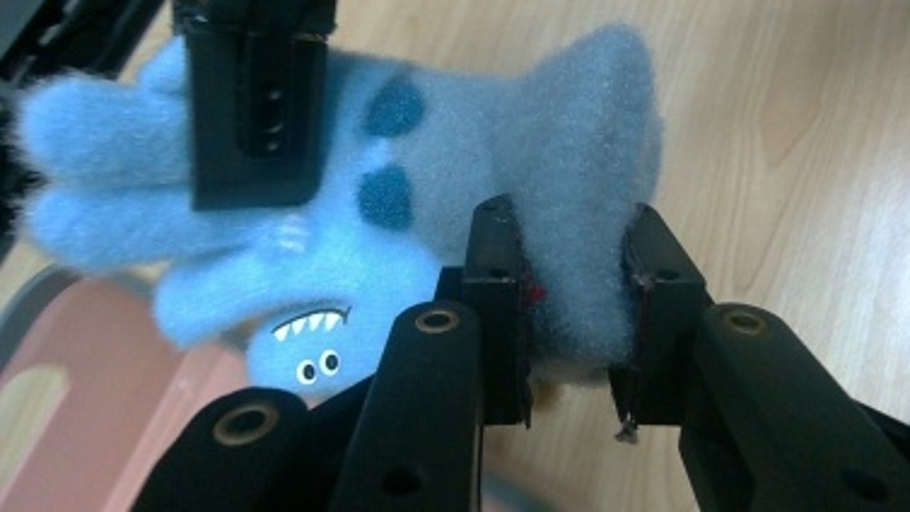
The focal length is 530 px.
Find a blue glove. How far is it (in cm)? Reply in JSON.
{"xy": [399, 196], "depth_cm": 10.4}
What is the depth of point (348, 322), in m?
0.104
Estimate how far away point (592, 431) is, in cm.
21.3
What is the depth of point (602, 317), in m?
0.082
